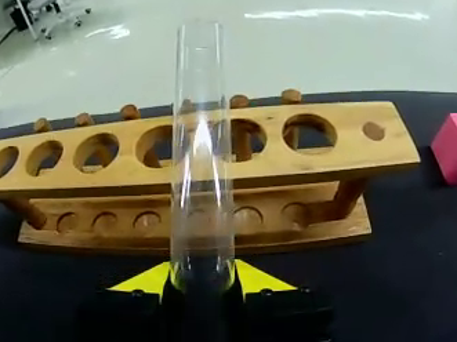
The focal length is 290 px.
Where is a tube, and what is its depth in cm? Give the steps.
Position in the image: (203, 236)
Endpoints: (171, 258), (232, 258)
Size in the image = 232 - 171 = 61 px
True size ≈ 2.1 cm
Depth = focal length · true size / size in the image = 290 · 2.1 / 61 = 10.0 cm
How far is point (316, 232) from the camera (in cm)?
15.7
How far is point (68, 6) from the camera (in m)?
2.75
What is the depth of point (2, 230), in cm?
19.3
